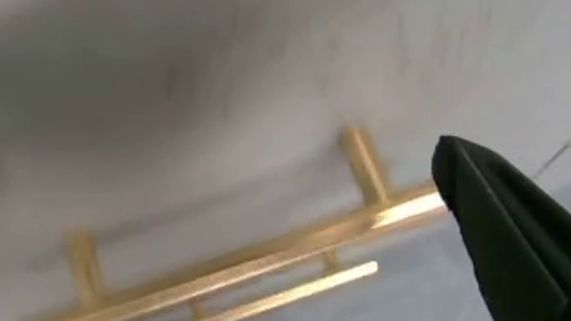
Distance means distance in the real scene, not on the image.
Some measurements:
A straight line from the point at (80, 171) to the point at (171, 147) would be 0.03m long.
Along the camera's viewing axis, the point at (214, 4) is 0.16m out.
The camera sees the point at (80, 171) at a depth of 0.19m.
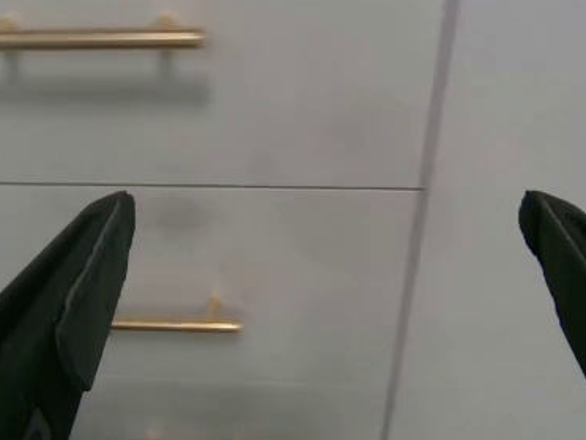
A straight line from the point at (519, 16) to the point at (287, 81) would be 0.13m long.
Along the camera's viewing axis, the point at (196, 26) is 0.29m out.
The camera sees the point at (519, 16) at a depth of 0.28m.
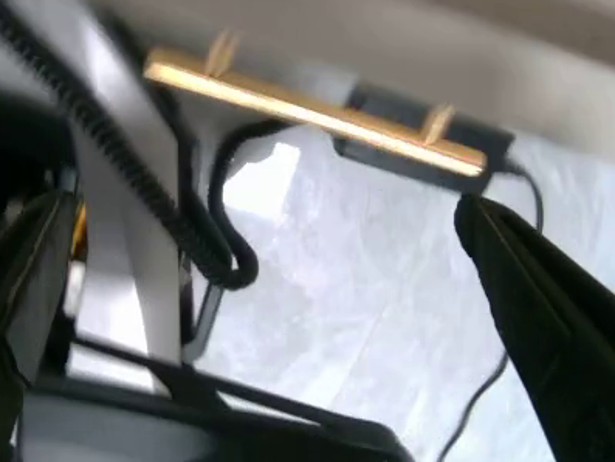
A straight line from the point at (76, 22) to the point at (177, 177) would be 0.14m long.
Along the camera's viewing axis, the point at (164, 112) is 0.40m out.
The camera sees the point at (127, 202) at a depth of 0.43m.
